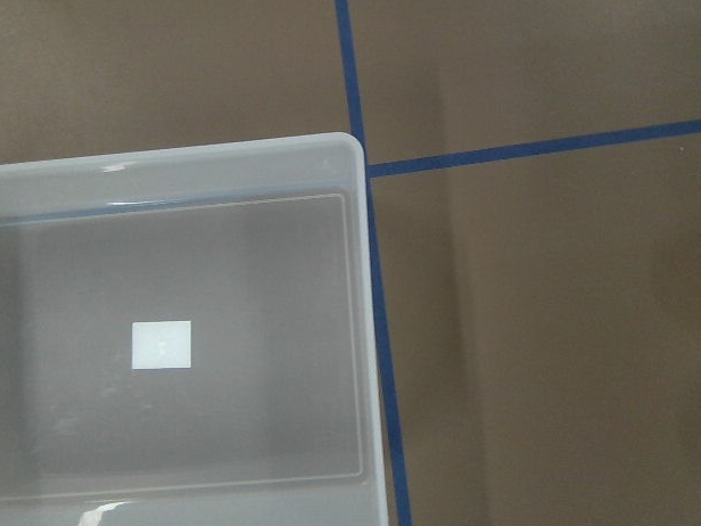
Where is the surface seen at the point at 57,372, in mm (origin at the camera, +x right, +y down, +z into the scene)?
(-225, 84, 405)

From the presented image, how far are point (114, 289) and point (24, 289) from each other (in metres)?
0.072

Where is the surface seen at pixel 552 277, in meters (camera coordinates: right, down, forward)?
(0.152, 0.011, 0.398)

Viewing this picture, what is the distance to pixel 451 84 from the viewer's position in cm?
41.0

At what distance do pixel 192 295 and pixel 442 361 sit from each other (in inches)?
7.69

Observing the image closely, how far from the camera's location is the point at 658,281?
0.395 metres

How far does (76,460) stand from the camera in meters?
0.400

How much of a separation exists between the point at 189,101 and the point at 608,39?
0.329 m

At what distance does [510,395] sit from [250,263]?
21.8 centimetres

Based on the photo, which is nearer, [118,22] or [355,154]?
[355,154]

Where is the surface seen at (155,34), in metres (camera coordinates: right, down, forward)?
(-0.156, -0.182, 0.421)

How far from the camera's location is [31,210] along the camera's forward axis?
40.7cm

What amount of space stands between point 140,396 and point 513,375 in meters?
0.281

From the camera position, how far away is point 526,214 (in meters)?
0.401

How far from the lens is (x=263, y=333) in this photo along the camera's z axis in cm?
40.1

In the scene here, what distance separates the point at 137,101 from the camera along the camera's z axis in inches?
16.41

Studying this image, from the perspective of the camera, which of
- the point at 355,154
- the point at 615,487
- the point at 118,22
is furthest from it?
the point at 118,22

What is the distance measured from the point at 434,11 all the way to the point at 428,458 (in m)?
0.342

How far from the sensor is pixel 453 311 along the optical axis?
15.67 inches

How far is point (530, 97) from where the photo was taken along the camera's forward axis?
407mm

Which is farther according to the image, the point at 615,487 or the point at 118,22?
the point at 118,22

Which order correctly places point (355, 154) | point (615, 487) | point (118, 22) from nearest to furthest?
point (355, 154) < point (615, 487) < point (118, 22)

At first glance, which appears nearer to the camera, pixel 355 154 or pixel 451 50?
pixel 355 154
